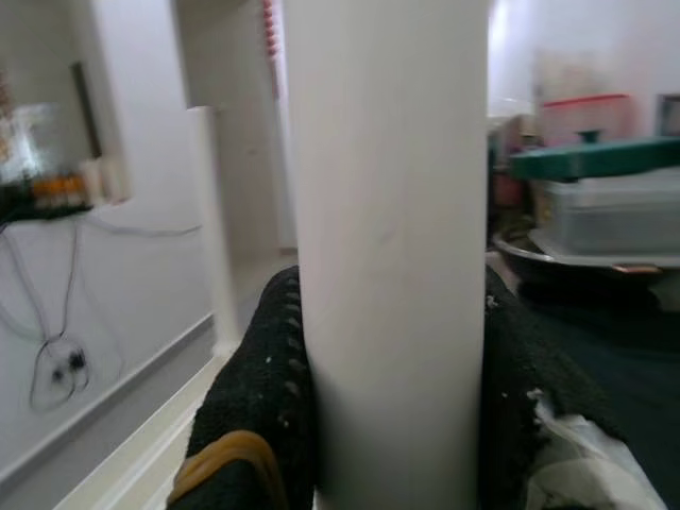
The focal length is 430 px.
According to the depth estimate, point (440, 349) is 6 cm from the camera.
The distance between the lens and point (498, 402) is 6 cm.
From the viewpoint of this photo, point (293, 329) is 7 cm away.
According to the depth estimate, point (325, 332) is 6 cm from the camera.
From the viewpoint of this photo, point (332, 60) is 6 cm away.
